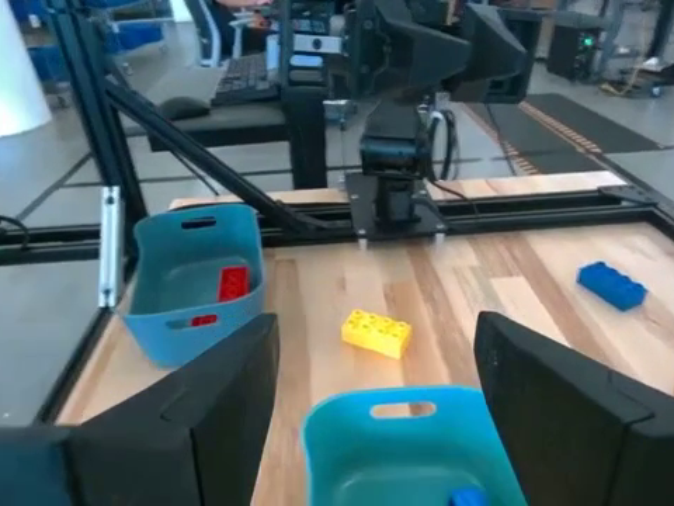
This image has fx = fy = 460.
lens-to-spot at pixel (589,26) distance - 4.6 m.
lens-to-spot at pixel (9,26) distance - 3.5 m.
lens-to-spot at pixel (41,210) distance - 2.6 m.
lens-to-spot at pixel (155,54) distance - 5.2 m.
